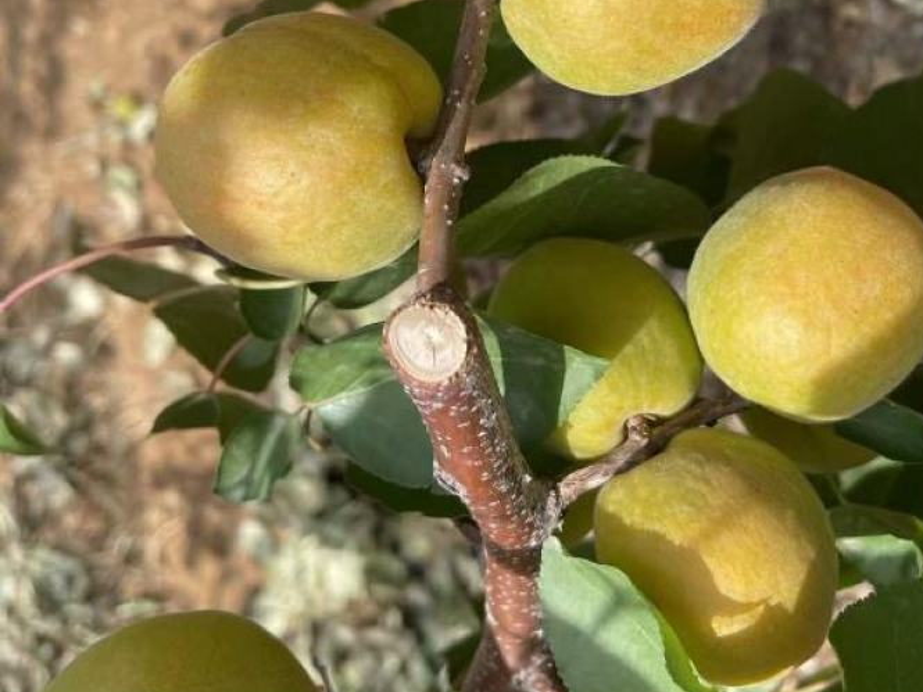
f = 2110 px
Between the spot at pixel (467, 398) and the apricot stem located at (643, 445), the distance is 5.2 centimetres.
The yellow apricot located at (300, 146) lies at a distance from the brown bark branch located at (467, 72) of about 3.3 centimetres.
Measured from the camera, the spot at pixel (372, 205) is 35.3 centimetres away.
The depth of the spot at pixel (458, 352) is 31.8 centimetres.
